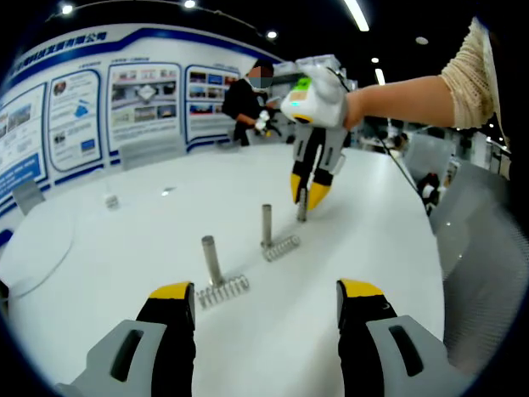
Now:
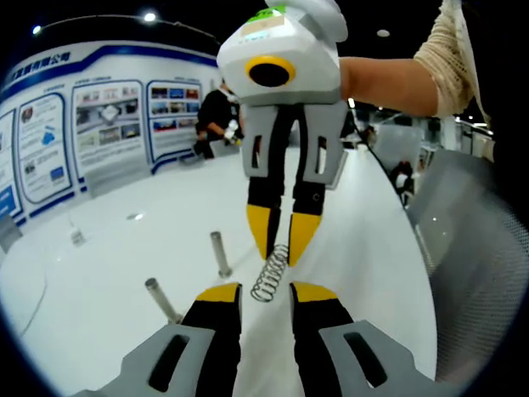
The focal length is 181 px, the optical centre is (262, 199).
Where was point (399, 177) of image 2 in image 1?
[426, 187]
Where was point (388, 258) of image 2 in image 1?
[409, 252]
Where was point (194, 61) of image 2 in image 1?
[234, 50]
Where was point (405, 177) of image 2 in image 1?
[431, 188]
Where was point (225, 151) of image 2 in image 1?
[258, 141]
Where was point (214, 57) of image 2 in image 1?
[254, 48]
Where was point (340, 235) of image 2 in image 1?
[369, 227]
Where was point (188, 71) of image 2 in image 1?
[228, 59]
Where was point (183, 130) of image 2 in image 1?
[220, 115]
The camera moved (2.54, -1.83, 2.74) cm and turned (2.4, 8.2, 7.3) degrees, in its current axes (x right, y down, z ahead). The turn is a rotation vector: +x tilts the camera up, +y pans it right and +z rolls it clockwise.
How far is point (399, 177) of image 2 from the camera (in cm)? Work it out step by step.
Match in image 1: (426, 187)
Lens distortion: too large to triangulate
Estimated depth ≈ 79.7 cm
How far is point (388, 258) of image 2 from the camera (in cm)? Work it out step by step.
Match in image 1: (409, 252)
Lens distortion: too large to triangulate
Estimated depth ≈ 18.9 cm
